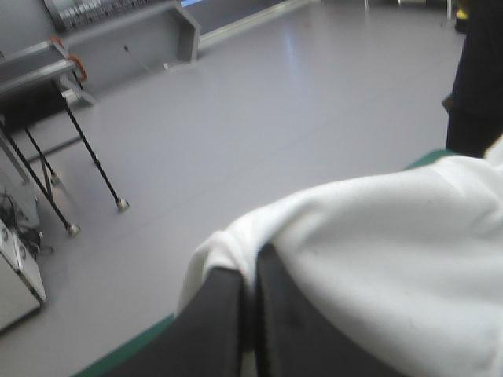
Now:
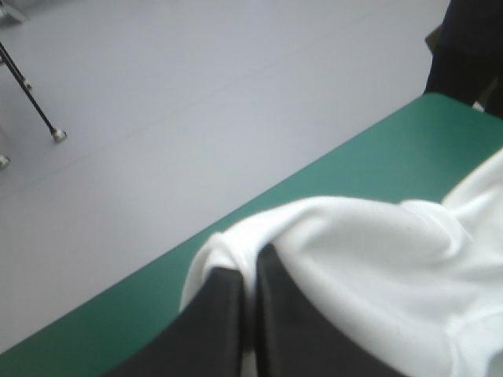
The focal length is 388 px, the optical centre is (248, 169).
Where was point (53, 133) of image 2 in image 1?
[117, 202]
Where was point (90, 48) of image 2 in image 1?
[152, 129]
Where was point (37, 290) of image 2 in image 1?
[97, 343]
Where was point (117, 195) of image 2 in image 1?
[170, 256]
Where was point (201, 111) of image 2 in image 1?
[247, 180]
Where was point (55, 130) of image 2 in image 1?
[119, 200]
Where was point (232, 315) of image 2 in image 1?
on the gripper
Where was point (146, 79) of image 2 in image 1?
[199, 154]
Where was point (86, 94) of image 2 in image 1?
[146, 168]
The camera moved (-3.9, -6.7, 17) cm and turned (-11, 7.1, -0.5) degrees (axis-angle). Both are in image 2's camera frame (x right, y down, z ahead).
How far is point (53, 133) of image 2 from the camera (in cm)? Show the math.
In image 1: (117, 202)
Lens distortion: small
With the camera's turn undone = (117, 202) rotated by (11, -7.1, 0.5) degrees = (60, 126)
Disparity in x = 60 - 53 = 7 px, too small to triangulate
Depth by eye ~ 254.1 cm
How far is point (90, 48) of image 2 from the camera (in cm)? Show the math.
In image 1: (152, 129)
Lens distortion: small
With the camera's turn undone = (152, 129) rotated by (11, -7.1, 0.5) degrees = (95, 47)
Disparity in x = 95 - 90 = 5 px, too small to triangulate
Depth by eye ~ 345.2 cm
